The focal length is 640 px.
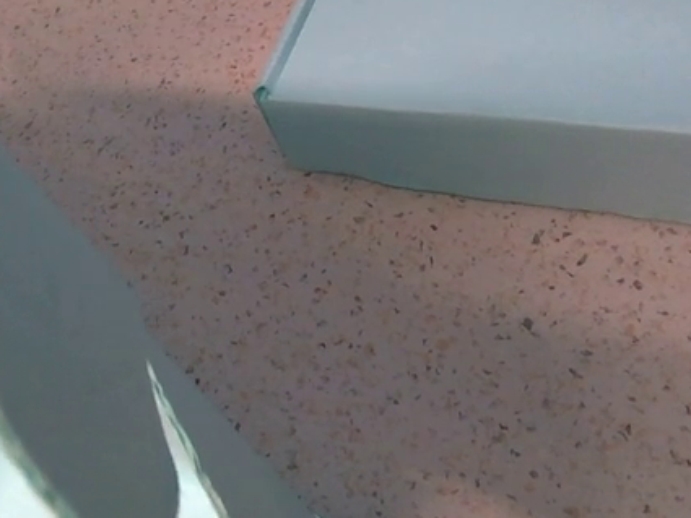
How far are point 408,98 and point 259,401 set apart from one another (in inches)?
4.37

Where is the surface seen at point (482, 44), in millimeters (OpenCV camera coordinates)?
(43, -68, 213)

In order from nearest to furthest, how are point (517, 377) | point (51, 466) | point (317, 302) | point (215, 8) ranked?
point (51, 466) → point (517, 377) → point (317, 302) → point (215, 8)

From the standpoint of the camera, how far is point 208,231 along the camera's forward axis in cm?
25.4

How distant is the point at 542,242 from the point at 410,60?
2.92 inches

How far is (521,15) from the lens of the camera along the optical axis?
215 millimetres

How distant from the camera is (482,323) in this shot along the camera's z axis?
20.9 centimetres

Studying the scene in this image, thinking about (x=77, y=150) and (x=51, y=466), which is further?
(x=77, y=150)

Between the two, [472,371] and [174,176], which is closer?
[472,371]

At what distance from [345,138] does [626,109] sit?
0.292ft

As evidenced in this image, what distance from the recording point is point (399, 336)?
21.3cm

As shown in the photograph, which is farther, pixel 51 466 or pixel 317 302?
pixel 317 302

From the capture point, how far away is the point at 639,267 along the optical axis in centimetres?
20.7

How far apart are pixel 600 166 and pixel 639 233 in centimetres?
2.9

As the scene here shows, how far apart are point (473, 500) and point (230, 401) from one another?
86 mm

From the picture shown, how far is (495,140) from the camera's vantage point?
20.6cm

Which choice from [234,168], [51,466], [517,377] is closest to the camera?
[51,466]

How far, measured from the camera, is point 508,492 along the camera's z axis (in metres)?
0.18

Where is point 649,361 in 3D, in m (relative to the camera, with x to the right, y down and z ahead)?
(0.089, 0.030, 0.192)

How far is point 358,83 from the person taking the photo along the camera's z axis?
0.22 meters

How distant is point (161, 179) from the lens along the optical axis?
275 millimetres

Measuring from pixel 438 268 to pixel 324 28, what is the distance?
0.10m

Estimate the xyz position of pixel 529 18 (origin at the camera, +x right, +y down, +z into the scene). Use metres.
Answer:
(0.058, -0.076, 0.213)
